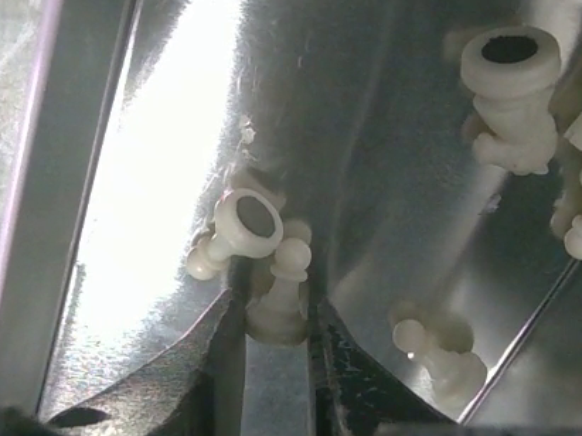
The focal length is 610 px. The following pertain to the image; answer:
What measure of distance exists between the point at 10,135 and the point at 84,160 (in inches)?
0.79

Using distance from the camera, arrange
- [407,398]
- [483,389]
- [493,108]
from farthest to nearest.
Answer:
[483,389], [493,108], [407,398]

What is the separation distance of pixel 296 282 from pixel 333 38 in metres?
0.054

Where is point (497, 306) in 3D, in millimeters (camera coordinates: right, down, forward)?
(52, 22, 152)

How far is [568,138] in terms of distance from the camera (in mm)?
122

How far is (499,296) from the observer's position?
0.495 ft

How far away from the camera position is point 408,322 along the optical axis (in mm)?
153

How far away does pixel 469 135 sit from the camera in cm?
13.1

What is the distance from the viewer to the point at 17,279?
101 millimetres

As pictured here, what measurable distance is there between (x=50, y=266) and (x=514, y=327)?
113 mm

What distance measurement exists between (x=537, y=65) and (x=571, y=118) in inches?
1.08

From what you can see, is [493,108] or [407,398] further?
[493,108]

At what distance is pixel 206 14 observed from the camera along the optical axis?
12.1 cm

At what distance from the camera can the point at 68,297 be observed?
15.2cm

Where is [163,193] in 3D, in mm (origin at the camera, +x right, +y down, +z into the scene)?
(-29, -6, 140)

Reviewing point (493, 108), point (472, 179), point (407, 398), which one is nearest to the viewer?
point (407, 398)

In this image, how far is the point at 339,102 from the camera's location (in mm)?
129

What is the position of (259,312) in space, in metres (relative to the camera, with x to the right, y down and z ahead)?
(-0.007, 0.022, 0.140)

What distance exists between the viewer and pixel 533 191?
0.138 m

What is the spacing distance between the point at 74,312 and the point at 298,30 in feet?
0.291

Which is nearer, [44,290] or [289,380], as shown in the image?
[44,290]

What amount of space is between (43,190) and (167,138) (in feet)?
0.124

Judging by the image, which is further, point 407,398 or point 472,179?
point 472,179
